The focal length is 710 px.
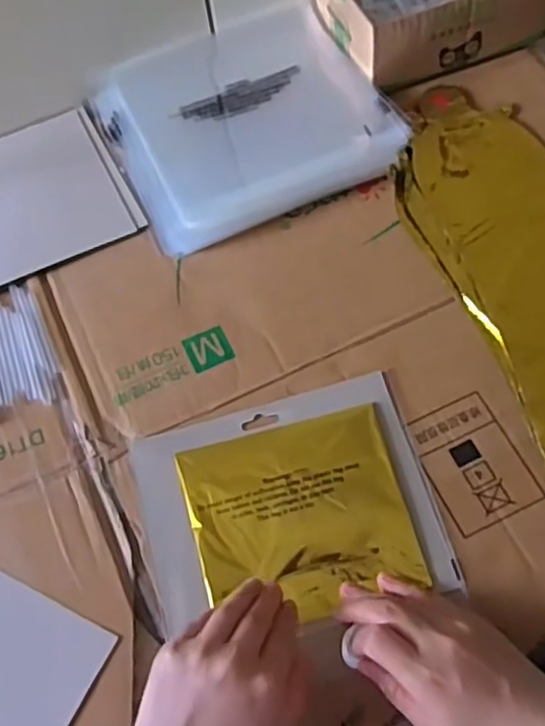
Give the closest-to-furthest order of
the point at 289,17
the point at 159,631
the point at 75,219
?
1. the point at 159,631
2. the point at 75,219
3. the point at 289,17

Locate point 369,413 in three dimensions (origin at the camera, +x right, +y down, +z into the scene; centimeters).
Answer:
(7.0, 3.7, 51.4)

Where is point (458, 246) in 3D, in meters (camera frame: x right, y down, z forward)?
(0.150, -0.093, 0.580)

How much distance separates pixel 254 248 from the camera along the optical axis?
60.2cm

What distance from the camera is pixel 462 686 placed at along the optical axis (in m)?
0.39

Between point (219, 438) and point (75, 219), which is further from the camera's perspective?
point (75, 219)

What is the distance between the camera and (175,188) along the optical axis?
619 mm

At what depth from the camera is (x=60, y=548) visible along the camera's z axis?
0.49 meters

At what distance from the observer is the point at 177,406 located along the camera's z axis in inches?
21.08

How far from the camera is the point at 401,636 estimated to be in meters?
0.41

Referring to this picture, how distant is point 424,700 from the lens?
1.287 ft

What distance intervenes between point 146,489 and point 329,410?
144mm

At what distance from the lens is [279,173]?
61.9cm

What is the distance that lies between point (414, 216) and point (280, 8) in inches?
11.15

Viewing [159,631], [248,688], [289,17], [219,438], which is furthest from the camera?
[289,17]

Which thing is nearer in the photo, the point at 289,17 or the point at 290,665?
the point at 290,665

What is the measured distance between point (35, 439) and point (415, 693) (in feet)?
1.05

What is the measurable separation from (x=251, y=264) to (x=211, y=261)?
0.03 metres

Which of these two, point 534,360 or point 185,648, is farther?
point 534,360

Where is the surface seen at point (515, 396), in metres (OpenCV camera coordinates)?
(0.178, 0.025, 0.518)

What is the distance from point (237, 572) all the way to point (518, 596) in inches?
7.34

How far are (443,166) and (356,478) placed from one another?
29.4 centimetres

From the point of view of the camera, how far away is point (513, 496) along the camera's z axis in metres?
0.49
